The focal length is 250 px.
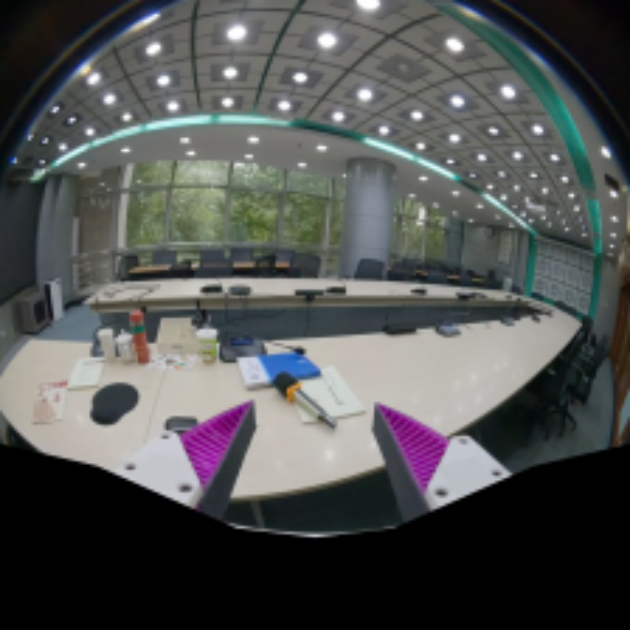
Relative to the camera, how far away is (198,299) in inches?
76.49

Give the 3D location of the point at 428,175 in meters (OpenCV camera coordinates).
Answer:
(2.408, -2.938, 4.199)

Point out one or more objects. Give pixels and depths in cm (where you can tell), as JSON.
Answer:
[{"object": "long curved table", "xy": [423, 381], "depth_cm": 94.6}, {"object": "blue book", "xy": [291, 367]}]

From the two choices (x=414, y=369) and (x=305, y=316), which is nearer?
(x=414, y=369)

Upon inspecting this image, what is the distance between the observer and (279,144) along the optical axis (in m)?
3.570

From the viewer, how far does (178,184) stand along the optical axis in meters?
4.289

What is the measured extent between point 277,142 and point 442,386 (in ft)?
14.174

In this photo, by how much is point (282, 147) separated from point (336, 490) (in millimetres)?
4859

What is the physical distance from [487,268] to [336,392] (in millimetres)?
9532

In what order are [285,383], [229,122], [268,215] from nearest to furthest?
[285,383] < [229,122] < [268,215]

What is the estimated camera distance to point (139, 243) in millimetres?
4343

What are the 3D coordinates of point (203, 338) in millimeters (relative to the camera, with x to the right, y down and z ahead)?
(-437, 96, 895)

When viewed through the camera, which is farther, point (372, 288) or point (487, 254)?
point (487, 254)

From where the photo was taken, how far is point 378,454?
0.568m

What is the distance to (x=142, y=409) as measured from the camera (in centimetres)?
59.5

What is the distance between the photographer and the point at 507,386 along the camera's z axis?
86.8cm

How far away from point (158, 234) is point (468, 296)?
6074mm

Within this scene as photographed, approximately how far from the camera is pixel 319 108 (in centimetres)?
232.0
